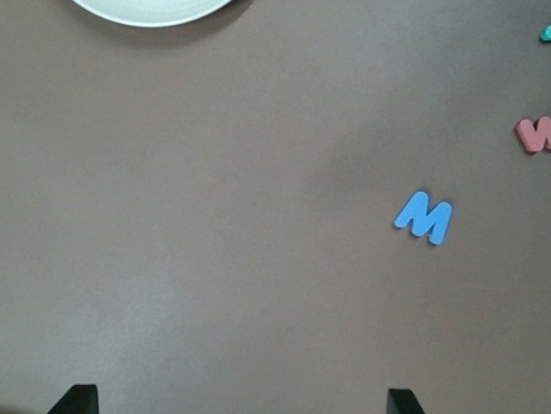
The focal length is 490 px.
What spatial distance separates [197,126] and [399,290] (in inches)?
7.97

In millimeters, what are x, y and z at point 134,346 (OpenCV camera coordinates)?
(-117, 115, 399)

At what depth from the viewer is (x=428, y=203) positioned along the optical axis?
1.216ft

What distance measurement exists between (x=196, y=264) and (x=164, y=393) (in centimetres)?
11.3

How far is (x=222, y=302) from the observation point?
39.0cm

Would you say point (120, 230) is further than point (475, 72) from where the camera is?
Yes

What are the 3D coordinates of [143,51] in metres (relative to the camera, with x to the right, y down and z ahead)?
(-0.102, -0.120, 0.381)

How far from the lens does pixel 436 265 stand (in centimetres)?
37.6

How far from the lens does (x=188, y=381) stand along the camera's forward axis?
15.64 inches

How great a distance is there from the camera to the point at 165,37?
1.244ft

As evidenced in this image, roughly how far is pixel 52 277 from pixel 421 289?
0.981 feet

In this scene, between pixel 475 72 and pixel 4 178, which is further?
pixel 4 178

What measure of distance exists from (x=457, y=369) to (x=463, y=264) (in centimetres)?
8.4

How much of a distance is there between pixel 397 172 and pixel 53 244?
0.923 feet

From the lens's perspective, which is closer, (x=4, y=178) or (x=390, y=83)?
(x=390, y=83)

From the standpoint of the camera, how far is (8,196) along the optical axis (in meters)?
0.40

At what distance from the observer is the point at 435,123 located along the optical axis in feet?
1.21

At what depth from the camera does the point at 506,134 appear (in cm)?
36.6

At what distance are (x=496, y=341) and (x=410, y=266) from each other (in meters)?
0.09

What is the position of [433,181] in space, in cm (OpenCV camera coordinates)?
(12.0, -1.9, 37.2)

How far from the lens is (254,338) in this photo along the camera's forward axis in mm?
390
